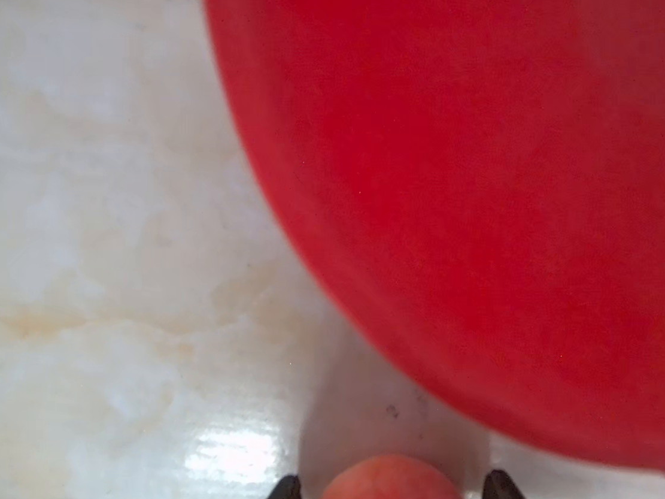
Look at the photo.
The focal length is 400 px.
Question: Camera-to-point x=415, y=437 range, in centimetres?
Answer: 9.5

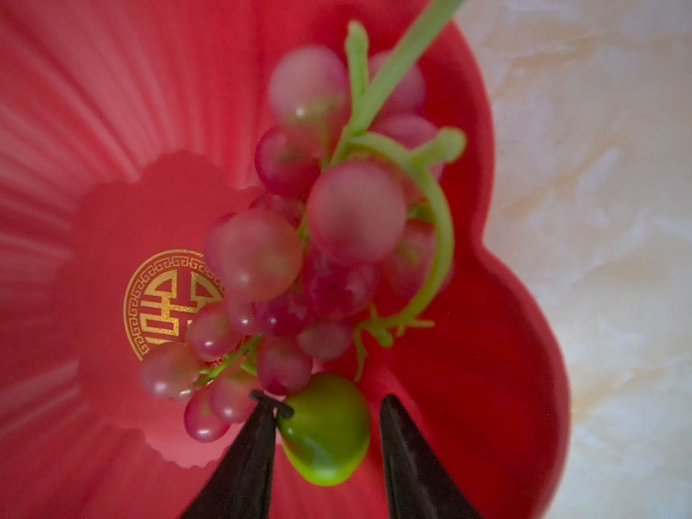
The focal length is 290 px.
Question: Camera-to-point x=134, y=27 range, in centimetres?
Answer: 8.4

